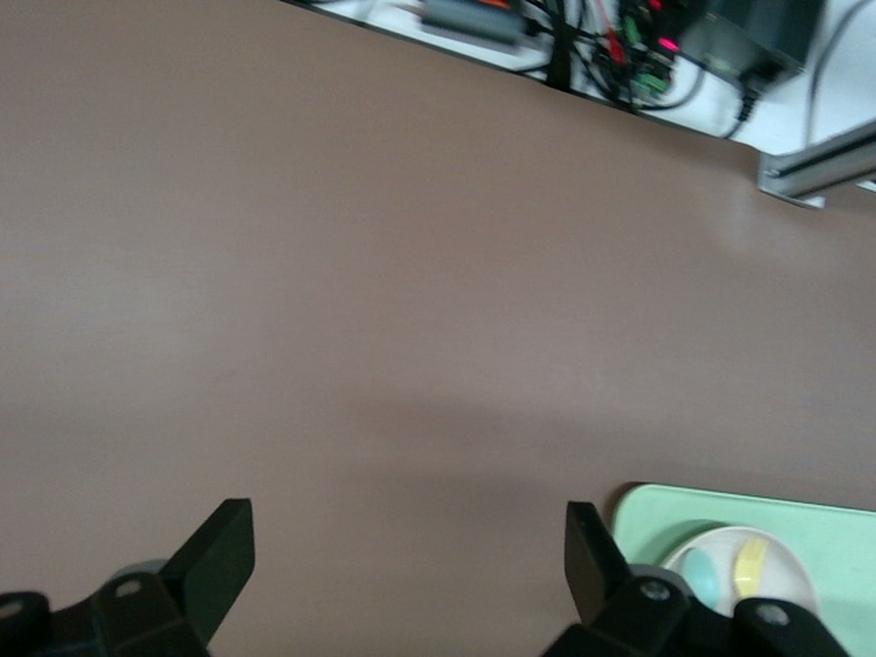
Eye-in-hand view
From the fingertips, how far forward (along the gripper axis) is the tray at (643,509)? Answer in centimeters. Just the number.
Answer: 31.1
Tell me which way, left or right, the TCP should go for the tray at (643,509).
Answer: right
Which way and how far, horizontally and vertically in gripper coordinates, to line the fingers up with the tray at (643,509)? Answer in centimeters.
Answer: 19.5 to the right, then 12.6 down
